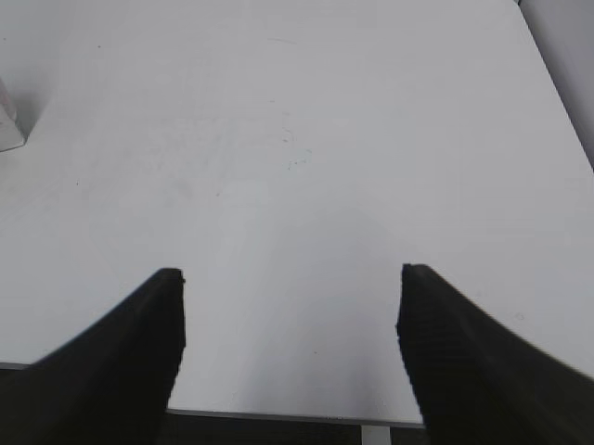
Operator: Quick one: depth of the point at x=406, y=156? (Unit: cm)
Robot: 48.0
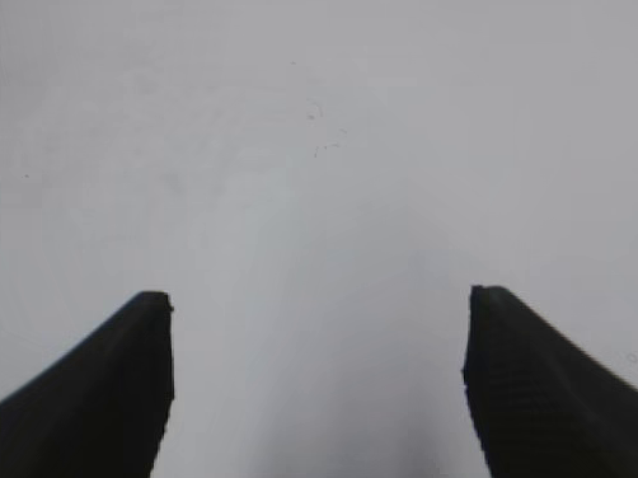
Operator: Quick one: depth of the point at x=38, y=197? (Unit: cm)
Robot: 42.8
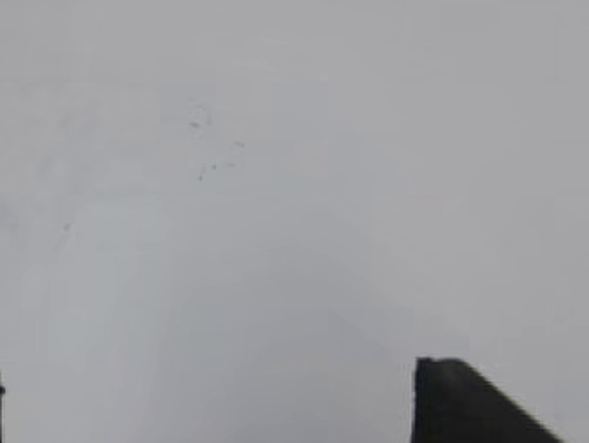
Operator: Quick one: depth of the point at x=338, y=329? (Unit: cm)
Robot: 41.2
